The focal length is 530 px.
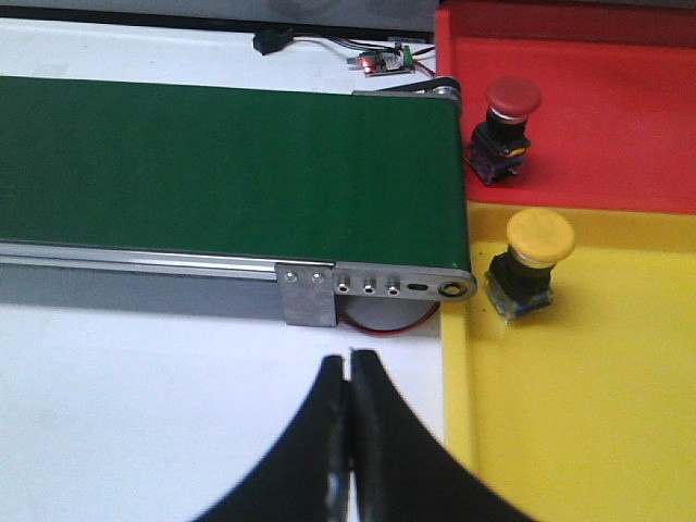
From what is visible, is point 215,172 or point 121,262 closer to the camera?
point 121,262

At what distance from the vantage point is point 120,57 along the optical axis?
21.08 inches

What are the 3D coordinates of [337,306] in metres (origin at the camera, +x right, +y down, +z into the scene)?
(-0.005, 0.039, 0.362)

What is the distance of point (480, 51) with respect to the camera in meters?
0.52

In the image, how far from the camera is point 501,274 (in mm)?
337

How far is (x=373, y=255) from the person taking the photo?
0.30 meters

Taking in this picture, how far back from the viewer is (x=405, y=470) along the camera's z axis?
0.07 meters

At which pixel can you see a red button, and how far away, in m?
[510, 107], 0.364 m

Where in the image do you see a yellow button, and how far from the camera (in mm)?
(535,253), 293 mm

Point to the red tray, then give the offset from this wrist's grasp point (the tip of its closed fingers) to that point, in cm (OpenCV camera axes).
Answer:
(609, 121), offset (22.4, -14.1, 34.6)

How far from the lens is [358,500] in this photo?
0.328ft

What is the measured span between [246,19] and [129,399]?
403 mm

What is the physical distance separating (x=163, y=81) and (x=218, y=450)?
0.36 meters

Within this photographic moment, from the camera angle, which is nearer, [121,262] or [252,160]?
[121,262]

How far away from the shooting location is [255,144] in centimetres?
35.5

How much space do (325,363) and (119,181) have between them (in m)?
0.27

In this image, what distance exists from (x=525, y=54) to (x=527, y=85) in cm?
16.6

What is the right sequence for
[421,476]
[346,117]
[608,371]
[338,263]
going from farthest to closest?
[346,117], [608,371], [338,263], [421,476]

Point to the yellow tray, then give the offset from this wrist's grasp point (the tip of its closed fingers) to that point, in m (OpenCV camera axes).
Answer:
(587, 404), offset (0.141, 0.060, 0.204)

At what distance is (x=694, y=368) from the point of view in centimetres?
33.4

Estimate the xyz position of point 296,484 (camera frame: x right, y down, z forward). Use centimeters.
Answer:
(-0.6, 3.0, 6.9)
